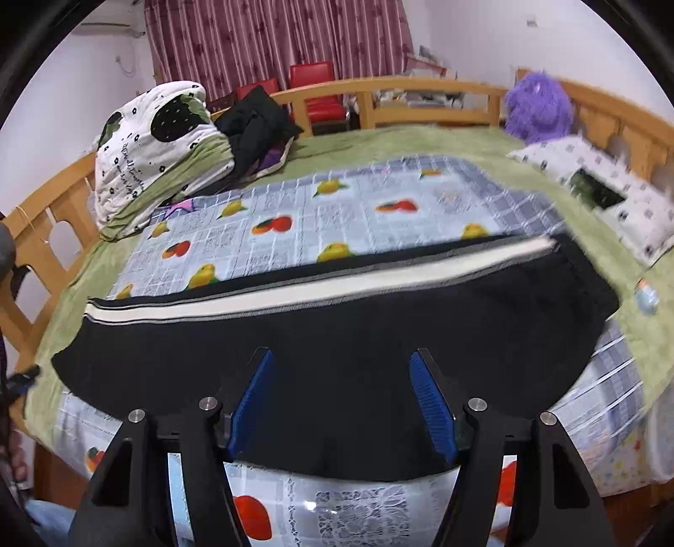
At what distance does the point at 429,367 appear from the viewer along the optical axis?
96 millimetres

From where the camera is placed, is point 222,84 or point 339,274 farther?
point 222,84

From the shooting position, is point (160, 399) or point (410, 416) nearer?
point (410, 416)

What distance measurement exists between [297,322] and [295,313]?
0.014 metres

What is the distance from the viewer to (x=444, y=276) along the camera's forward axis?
328 millimetres

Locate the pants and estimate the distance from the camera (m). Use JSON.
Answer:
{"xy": [337, 336], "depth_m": 0.294}

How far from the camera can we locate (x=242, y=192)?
2.182 ft

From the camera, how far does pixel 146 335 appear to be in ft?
1.081

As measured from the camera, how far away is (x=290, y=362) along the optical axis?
0.279 meters

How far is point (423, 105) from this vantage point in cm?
159.9

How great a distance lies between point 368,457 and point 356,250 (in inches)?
12.09

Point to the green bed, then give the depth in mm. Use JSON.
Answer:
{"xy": [421, 142], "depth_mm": 825}

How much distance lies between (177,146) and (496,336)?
2.896 feet

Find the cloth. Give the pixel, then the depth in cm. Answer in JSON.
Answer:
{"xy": [337, 210], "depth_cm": 50.8}

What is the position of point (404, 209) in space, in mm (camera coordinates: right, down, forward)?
(122, -151, 479)

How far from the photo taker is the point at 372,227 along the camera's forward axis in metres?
0.455

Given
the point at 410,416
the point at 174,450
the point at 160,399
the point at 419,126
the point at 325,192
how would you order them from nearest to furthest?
the point at 174,450 < the point at 410,416 < the point at 160,399 < the point at 325,192 < the point at 419,126

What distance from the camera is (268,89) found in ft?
5.571

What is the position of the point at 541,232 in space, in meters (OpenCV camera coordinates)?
(0.367, -0.099, 0.367)

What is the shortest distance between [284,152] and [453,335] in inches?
31.85
